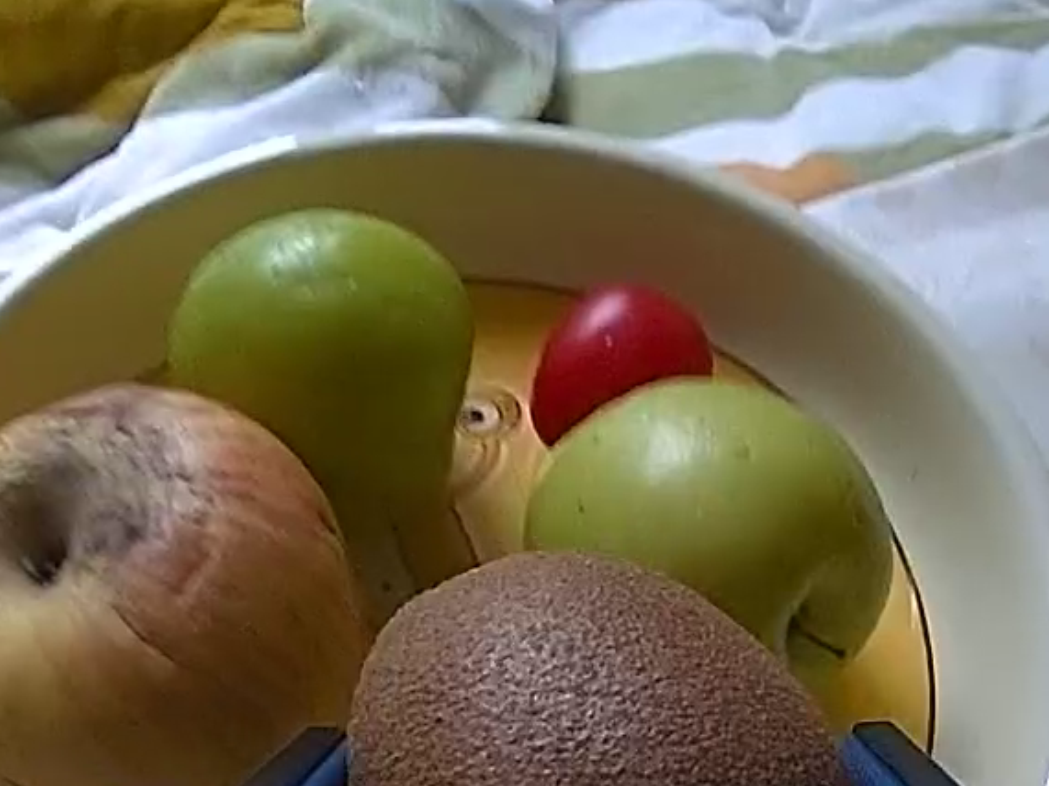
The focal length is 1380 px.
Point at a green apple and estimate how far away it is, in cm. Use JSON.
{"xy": [713, 505], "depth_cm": 18.8}
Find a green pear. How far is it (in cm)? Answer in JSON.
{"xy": [337, 340], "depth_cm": 20.4}
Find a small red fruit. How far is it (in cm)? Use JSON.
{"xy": [621, 349], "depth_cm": 23.7}
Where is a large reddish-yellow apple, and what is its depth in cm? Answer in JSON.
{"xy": [107, 597], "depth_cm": 15.4}
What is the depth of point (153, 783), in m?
0.154
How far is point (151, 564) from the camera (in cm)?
15.7
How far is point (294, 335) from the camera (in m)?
0.203
